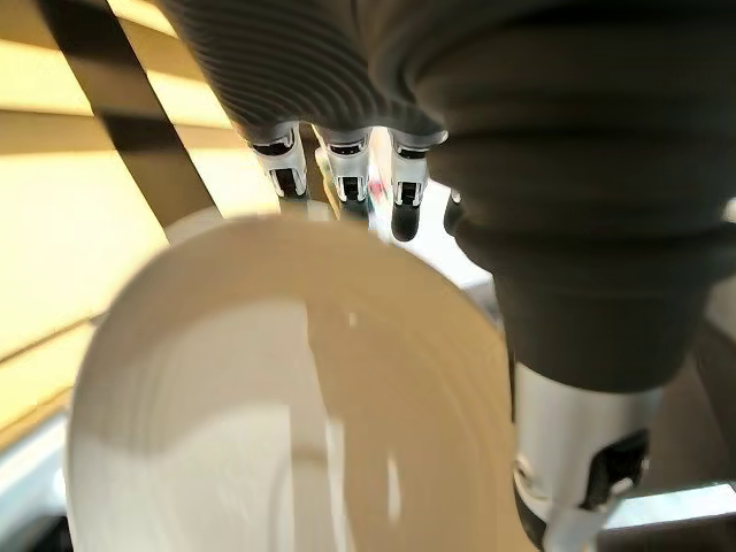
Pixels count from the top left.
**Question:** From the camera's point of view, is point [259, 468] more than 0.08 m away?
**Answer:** yes

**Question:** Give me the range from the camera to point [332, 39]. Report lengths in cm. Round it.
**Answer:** 7 cm

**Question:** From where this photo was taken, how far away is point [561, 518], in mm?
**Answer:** 76 mm

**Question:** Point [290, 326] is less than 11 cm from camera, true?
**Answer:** no

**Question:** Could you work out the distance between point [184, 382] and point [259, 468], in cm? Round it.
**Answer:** 5 cm

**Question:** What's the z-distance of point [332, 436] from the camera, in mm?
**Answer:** 148 mm

